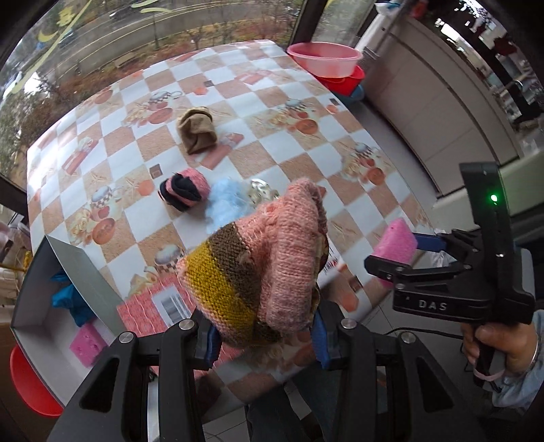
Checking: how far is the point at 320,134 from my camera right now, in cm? 38
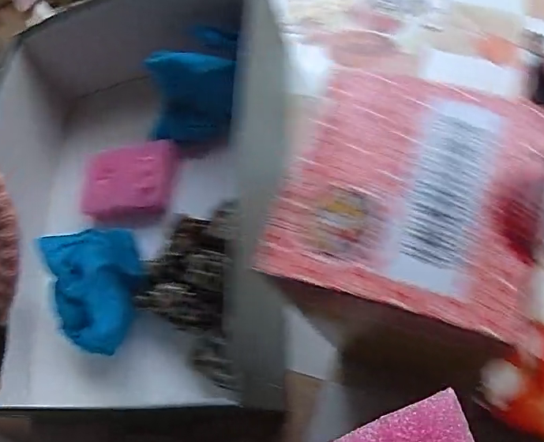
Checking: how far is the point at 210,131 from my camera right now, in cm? 34
